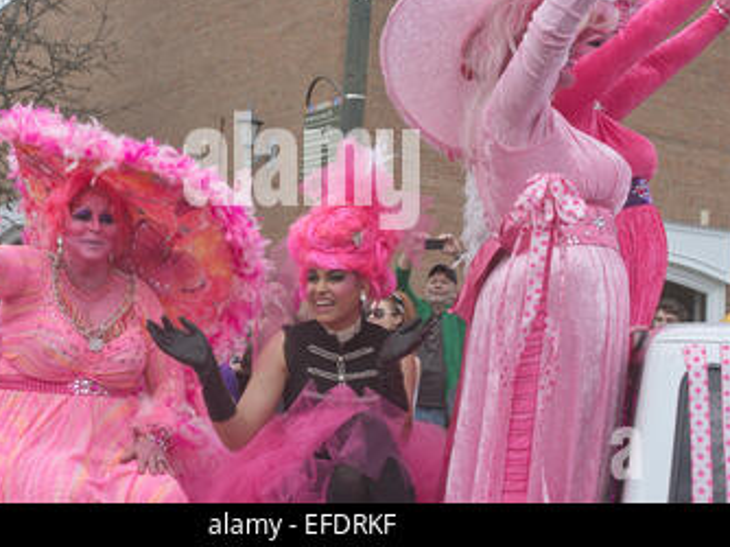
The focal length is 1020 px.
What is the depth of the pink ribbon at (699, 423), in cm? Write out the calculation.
Edge pixels: (695, 345), (703, 503)
Physical size ≈ 32.5 cm
Apparent size = √((703 − 695)² + (503 − 345)²) = 158 px
Distance from the camera = focal length × physical size / apparent size = 1020 × 32.5 / 158 = 209.8 cm
